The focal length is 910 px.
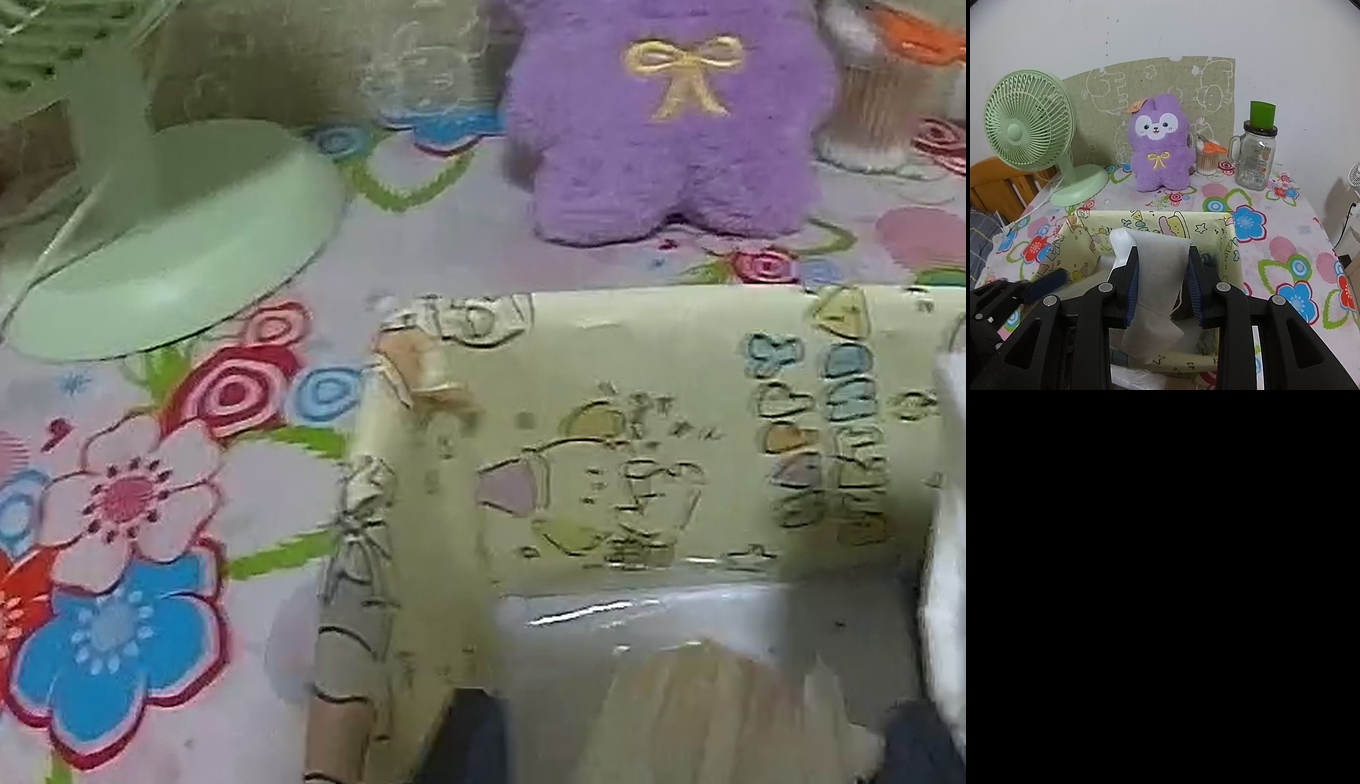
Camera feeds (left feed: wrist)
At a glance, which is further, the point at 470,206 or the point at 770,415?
the point at 470,206

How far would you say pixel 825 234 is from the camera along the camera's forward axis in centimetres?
36.1

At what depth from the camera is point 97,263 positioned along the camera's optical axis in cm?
35.5

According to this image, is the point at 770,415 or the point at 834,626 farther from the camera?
the point at 834,626

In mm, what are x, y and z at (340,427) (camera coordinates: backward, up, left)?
(-298, -11, 47)

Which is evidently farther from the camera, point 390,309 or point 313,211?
point 313,211

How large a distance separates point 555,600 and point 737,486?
0.184 ft

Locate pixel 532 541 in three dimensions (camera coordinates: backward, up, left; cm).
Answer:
(-20.7, -3.4, -1.1)

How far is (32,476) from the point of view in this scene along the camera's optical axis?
0.969 feet

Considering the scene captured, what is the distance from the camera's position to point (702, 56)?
32.2 cm

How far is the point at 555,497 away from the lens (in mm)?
197

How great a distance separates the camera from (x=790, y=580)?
0.213 metres

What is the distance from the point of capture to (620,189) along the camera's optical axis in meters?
0.345

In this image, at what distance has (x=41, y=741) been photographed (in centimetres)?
21.8

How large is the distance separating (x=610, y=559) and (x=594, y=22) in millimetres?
217

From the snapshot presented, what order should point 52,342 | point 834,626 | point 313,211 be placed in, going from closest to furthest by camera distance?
point 834,626
point 52,342
point 313,211

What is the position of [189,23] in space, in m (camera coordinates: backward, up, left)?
(-0.438, 0.195, 0.164)

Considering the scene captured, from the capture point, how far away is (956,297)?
6.58 inches

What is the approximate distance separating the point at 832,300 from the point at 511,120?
0.219m

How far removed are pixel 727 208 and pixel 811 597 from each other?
18.9cm

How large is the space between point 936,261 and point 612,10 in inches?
6.69

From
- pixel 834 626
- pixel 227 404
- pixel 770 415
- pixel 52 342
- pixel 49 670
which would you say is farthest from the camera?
pixel 52 342

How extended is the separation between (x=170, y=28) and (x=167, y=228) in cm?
14.8
